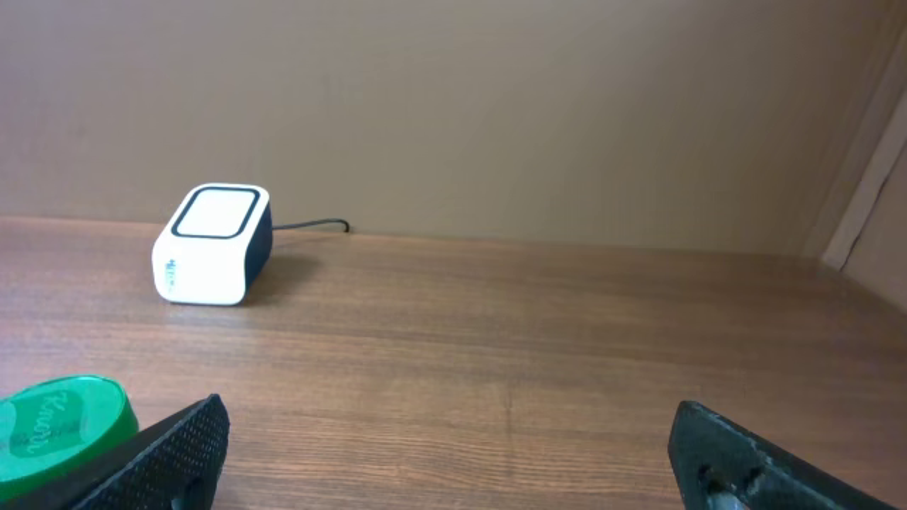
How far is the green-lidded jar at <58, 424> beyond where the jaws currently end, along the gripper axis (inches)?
Approximately 3.4in.
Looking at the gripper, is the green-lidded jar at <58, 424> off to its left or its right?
It's left for the green-lidded jar at <58, 424>.
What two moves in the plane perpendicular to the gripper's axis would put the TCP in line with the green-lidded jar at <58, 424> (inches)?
The gripper should go 7.1in left and 3.5in down.
